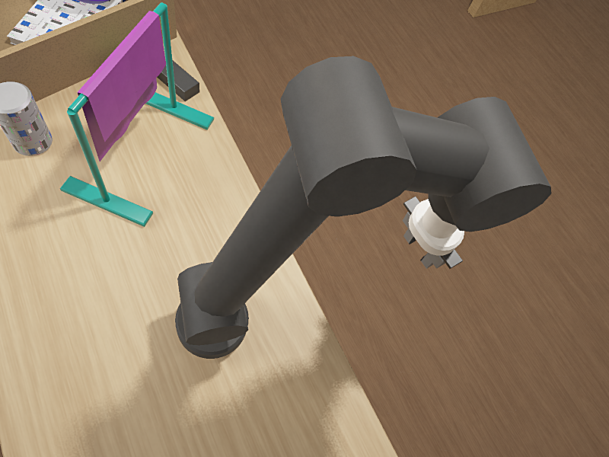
Q1. Looking from the camera, how much further away is the can @ [23, 120] than the point at [447, 124]? Measure in meters.
A1. 0.370

Q2. Depth to the box @ [182, 81], please. Measure in meters.
A2. 0.943

Q3. Let me know the depth of the point at [163, 13]. Measure in meters.
A3. 0.738

Q4. Judging from the image, how far is the point at [377, 369] from the can @ [23, 120]? Measure in meters.
A4. 1.151

